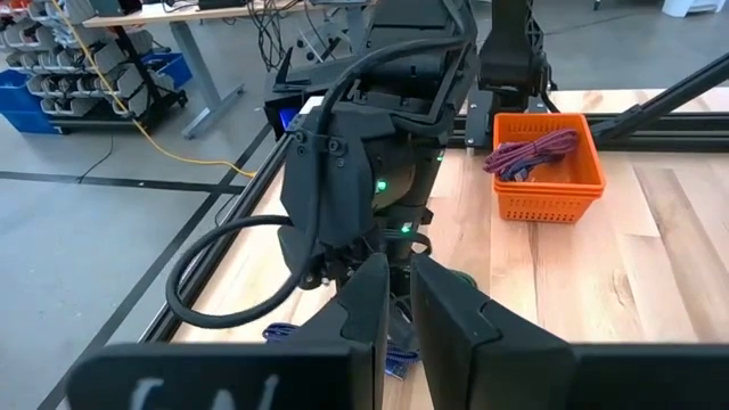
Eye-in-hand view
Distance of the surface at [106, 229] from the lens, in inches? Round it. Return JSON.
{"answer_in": 81}
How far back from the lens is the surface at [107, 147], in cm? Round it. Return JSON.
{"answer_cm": 281}
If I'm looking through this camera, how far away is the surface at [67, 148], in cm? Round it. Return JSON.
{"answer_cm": 289}
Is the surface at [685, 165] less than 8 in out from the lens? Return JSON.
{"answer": false}
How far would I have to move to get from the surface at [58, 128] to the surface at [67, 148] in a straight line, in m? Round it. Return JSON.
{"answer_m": 0.38}
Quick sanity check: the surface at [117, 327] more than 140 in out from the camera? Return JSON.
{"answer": false}
